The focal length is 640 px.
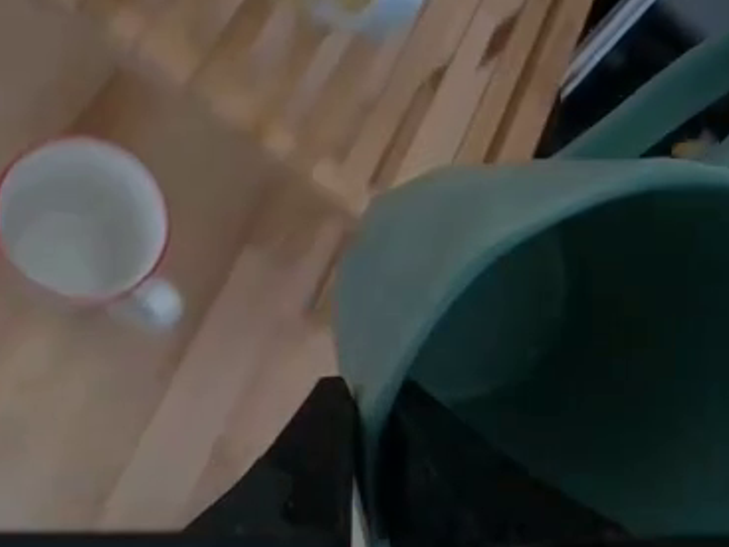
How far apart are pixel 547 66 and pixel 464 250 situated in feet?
1.132

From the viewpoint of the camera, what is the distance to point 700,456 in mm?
136

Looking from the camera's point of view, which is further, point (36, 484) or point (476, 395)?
point (36, 484)

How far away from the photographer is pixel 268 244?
46.7cm

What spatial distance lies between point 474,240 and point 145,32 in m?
0.237

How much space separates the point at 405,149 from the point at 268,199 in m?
0.166

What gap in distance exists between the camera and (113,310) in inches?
15.81

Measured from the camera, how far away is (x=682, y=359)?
143 millimetres

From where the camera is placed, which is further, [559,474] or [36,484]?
[36,484]

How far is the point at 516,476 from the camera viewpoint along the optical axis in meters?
0.071

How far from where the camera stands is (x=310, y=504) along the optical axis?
0.063m

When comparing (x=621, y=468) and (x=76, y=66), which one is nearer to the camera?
(x=621, y=468)

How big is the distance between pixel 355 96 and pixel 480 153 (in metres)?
0.080

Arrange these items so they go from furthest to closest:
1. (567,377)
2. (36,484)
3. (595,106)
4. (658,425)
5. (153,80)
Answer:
(595,106)
(36,484)
(153,80)
(567,377)
(658,425)

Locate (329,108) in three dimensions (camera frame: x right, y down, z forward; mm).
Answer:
(-18, -81, 318)

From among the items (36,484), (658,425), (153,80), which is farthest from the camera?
(36,484)

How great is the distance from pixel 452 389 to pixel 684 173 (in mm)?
92

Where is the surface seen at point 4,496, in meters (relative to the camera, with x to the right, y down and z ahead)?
(-0.206, 0.127, 0.345)

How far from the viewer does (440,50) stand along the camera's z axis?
0.362 m

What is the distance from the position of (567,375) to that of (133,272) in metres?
0.241

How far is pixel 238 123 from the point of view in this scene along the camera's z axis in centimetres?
29.1

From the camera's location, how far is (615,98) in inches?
31.10

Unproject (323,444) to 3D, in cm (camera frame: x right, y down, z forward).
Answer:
(-0.5, 2.1, 7.7)
